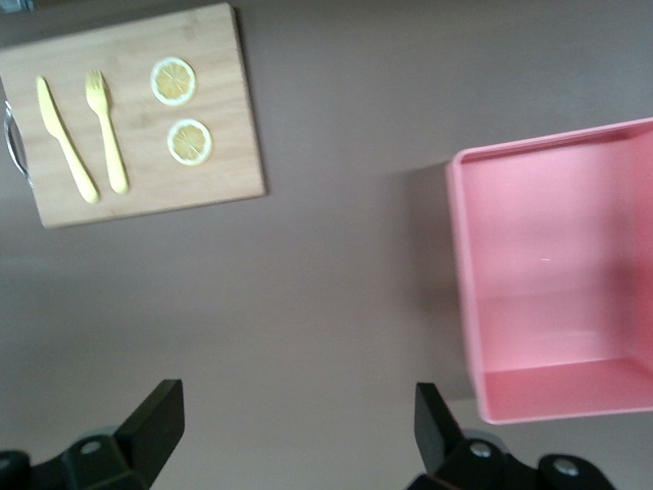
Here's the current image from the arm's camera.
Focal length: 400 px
- Depth estimate for the point at [483, 320], please. Measure in cm.
- 54.0cm
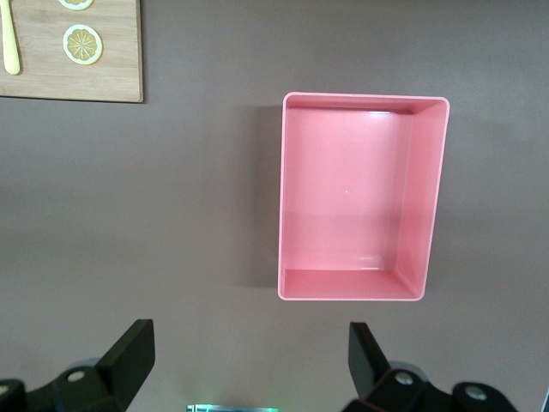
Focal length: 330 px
- Depth estimate for the point at [482, 357], please. Measure in cm.
- 68.3cm
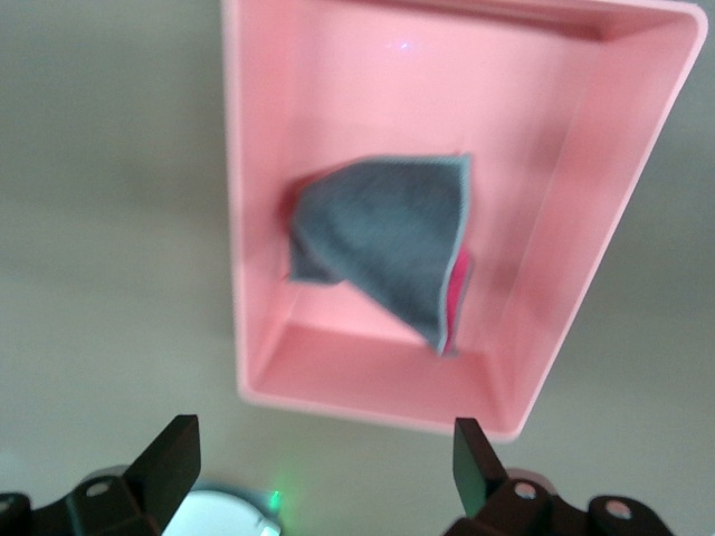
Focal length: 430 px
- Depth estimate for the point at [534, 257], please. Measure in cm.
- 37.7cm
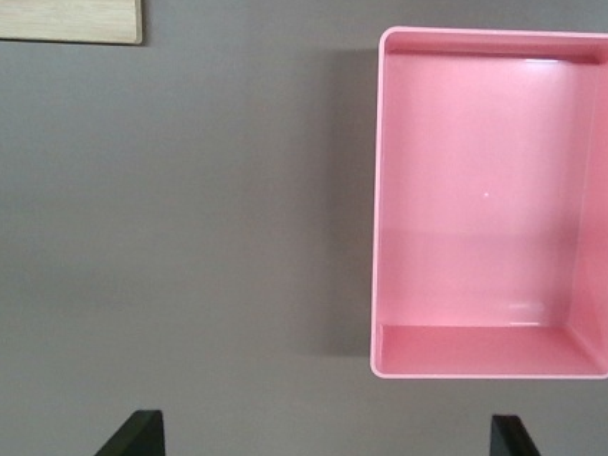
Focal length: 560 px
- Depth estimate for the point at [339, 26], please. Measure in cm.
- 54.8cm
